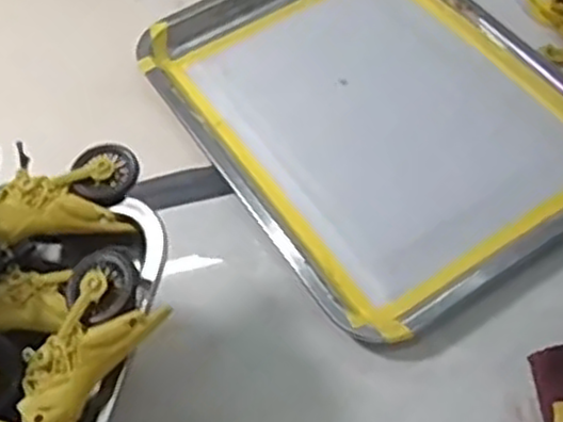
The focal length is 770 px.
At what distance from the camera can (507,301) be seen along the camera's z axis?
0.503 m

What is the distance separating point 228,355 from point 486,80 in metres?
0.300

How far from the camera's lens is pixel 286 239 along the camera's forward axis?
0.525 m

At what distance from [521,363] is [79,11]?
516 mm

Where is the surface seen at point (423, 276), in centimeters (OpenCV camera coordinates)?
(9.7, 4.4, 51.9)

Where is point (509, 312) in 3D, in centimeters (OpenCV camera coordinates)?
(14.9, 6.7, 49.8)

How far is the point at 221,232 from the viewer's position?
54.4 cm

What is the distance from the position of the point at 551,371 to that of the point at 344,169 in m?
0.206

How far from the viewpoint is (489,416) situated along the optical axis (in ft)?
1.506

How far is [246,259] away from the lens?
0.531m

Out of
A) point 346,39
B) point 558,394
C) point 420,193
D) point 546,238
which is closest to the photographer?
point 558,394

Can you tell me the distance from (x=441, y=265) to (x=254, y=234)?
0.131 meters

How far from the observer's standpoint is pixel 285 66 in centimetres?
62.3

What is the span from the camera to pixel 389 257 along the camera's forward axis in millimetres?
523

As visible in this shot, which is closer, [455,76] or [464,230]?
[464,230]

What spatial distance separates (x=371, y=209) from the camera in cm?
54.6

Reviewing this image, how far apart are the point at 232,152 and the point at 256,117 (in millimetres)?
38

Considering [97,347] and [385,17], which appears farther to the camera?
[385,17]

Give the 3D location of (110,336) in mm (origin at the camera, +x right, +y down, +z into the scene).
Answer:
(-80, 59, 366)

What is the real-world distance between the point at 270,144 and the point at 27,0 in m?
0.318

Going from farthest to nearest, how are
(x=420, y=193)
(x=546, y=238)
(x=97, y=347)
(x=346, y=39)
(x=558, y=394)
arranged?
(x=346, y=39), (x=420, y=193), (x=546, y=238), (x=558, y=394), (x=97, y=347)

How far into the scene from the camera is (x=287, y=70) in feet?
2.039

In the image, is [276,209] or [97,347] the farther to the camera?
[276,209]
